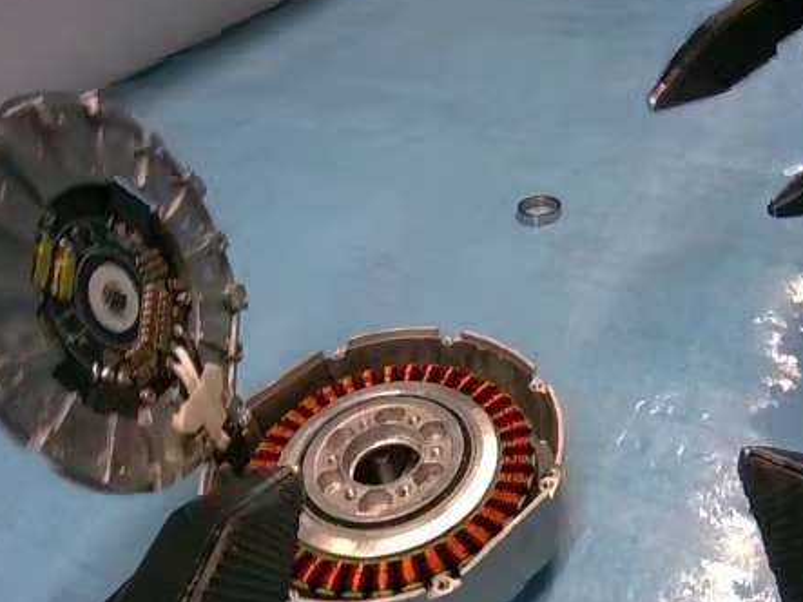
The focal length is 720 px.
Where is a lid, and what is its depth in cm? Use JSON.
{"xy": [96, 305], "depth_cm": 16.5}
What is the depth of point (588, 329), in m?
0.274
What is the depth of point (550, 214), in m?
0.333
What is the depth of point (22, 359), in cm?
14.2
